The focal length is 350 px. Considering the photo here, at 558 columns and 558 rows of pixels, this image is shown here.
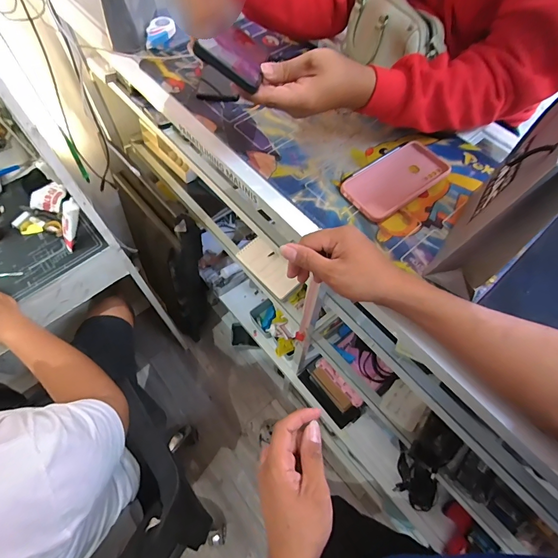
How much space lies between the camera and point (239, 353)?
4.754ft

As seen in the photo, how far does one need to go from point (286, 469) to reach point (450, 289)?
28.7 centimetres

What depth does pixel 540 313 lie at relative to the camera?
1.441 feet

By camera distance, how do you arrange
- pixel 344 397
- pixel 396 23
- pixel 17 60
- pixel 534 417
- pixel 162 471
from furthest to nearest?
pixel 344 397, pixel 17 60, pixel 162 471, pixel 396 23, pixel 534 417

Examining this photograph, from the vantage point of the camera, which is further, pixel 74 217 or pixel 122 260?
pixel 122 260

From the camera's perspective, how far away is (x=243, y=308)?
1235 mm

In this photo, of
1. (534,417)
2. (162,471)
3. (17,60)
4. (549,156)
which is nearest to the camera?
(549,156)

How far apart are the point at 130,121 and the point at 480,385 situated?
1.169m

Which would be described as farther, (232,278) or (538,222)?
(232,278)

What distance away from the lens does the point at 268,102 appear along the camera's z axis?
16.07 inches

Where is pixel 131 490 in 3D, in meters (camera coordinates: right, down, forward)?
(-0.327, 0.469, 0.777)

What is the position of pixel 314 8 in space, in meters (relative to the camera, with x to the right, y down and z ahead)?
(0.059, -0.454, 0.586)

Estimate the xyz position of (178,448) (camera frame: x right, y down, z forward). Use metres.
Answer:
(-0.356, 0.598, 1.237)

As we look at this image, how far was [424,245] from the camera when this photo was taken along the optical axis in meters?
0.466

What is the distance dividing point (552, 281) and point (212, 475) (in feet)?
4.030

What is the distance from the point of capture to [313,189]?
506 millimetres

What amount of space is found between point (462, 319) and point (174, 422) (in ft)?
4.039

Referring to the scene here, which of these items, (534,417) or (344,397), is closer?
(534,417)

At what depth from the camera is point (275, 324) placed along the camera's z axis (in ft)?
3.613

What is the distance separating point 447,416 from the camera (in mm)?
561

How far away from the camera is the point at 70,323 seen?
1.492 metres

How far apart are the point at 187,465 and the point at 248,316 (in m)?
0.572

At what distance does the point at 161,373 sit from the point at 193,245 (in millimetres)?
632
